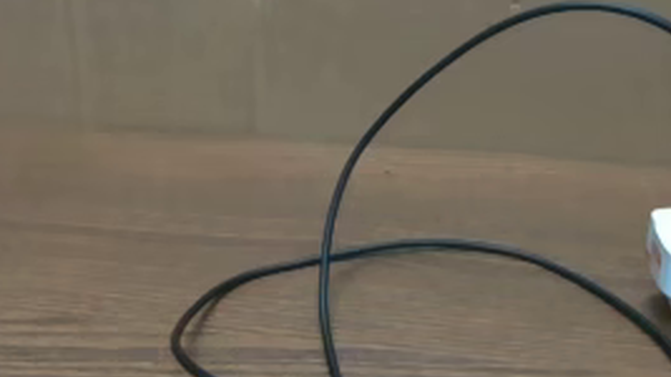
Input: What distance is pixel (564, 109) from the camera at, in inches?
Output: 23.7 inches.
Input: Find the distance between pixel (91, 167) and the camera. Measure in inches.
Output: 23.7 inches.
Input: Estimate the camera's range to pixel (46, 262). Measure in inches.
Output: 19.0 inches.
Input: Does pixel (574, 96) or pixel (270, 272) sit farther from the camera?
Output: Pixel (574, 96).
